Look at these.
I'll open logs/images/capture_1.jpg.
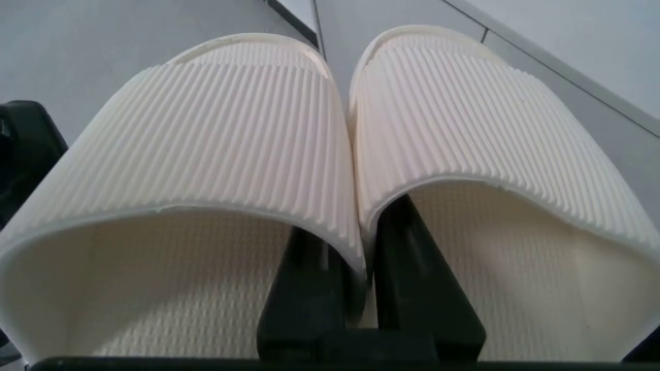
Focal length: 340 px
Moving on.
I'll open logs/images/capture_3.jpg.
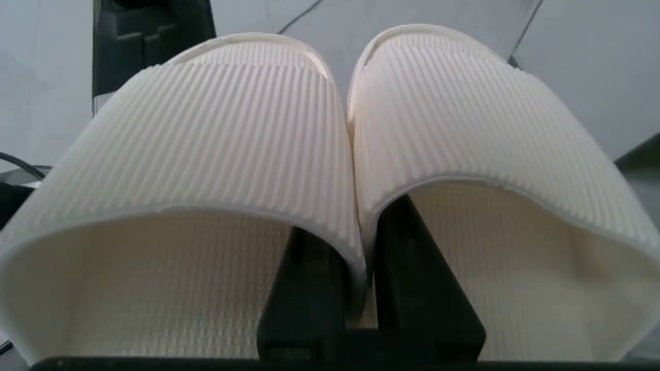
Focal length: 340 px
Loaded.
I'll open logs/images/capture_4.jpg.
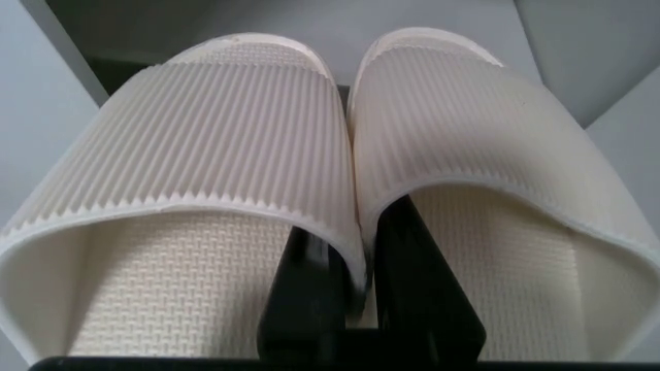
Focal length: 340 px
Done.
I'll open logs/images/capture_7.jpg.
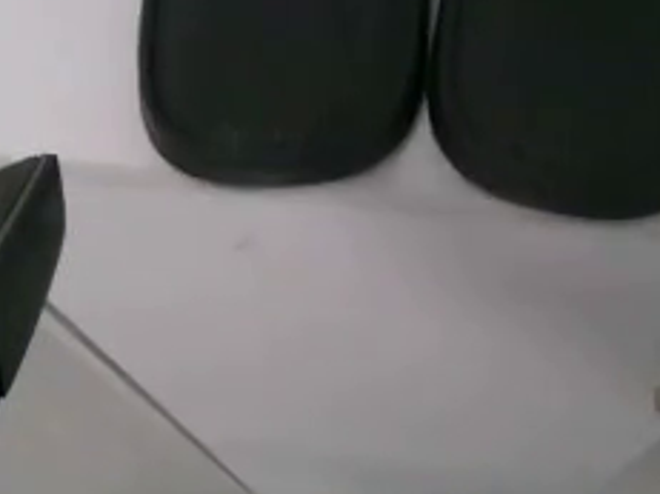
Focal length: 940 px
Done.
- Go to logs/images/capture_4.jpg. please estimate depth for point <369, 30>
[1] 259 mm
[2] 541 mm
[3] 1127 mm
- [1]
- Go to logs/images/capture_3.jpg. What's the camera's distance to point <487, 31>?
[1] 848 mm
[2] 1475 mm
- [1]
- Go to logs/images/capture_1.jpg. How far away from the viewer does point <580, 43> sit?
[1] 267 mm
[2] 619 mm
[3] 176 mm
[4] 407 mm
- [1]
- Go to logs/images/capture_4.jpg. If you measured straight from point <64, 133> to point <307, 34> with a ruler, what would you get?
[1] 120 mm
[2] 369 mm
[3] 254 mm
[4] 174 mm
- [4]
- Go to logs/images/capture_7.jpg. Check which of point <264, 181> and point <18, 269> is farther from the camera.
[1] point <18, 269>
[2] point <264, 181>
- [2]
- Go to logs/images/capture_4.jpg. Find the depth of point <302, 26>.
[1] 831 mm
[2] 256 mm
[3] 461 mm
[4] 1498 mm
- [2]
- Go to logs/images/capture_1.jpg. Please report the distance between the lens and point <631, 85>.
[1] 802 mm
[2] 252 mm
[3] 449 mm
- [2]
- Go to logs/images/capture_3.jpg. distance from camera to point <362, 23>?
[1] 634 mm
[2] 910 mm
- [2]
